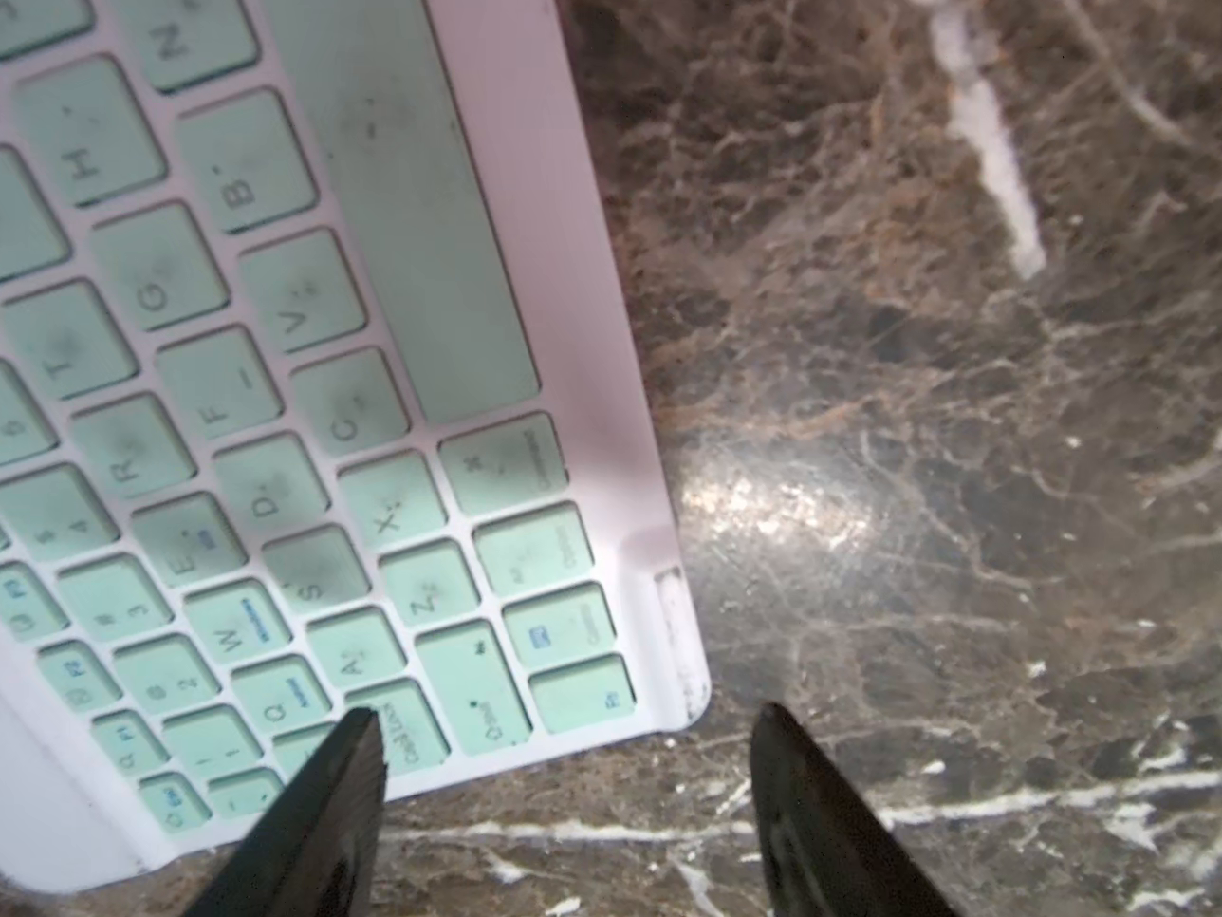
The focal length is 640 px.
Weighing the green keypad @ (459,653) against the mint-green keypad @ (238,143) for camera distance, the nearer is the mint-green keypad.
